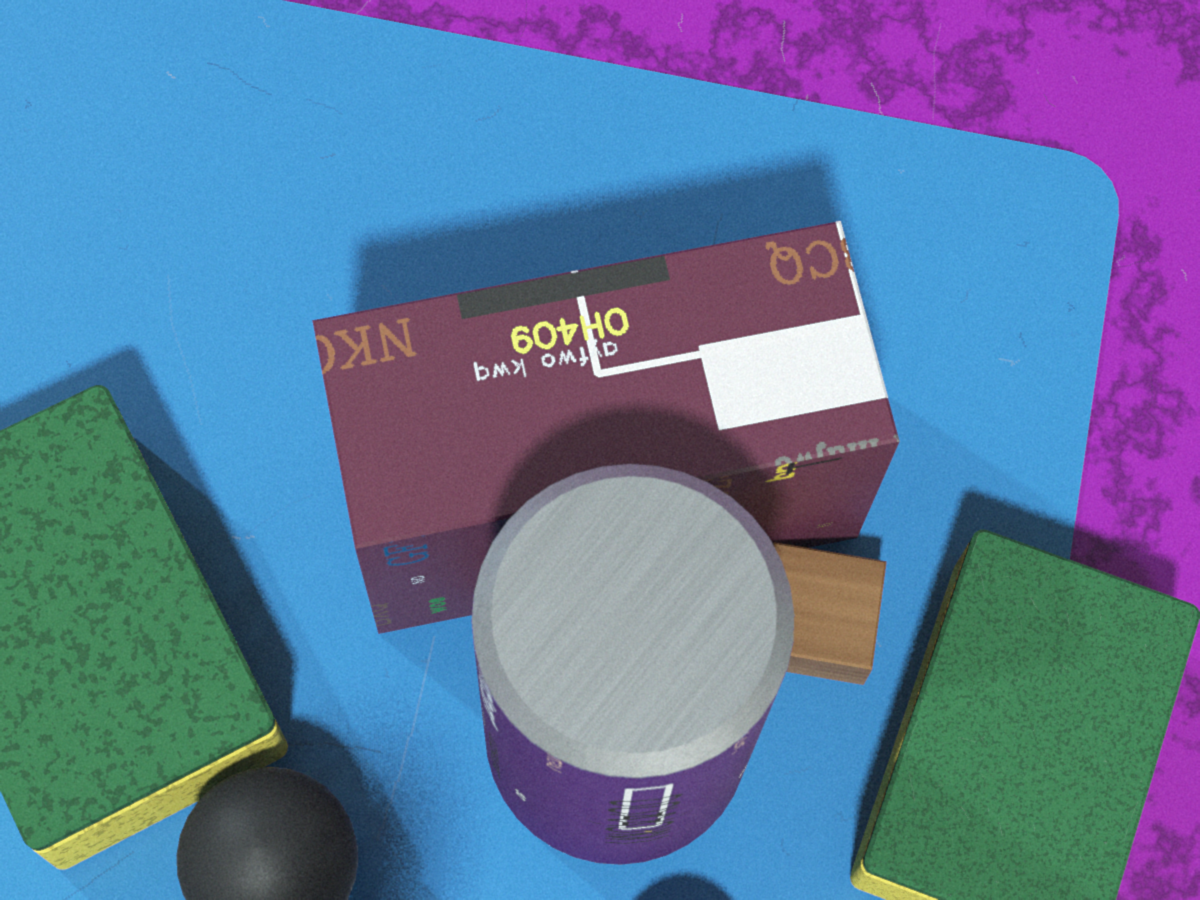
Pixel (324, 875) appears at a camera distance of 54.1 centimeters.
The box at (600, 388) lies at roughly 53.5 centimeters from the camera.
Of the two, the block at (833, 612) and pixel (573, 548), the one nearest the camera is pixel (573, 548).
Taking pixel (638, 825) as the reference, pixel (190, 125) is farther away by 12.0 centimeters.
